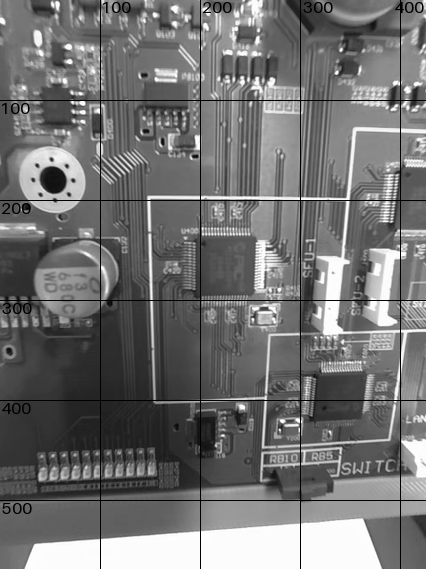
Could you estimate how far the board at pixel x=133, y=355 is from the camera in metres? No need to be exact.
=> 0.06
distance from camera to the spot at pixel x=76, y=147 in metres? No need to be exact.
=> 0.05
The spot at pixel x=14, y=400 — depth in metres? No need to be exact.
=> 0.06
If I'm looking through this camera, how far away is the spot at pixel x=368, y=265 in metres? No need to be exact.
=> 0.06
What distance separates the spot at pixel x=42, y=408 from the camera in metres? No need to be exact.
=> 0.06
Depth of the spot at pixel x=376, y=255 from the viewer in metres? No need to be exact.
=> 0.06
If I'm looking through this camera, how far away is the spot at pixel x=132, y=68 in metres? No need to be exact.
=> 0.05
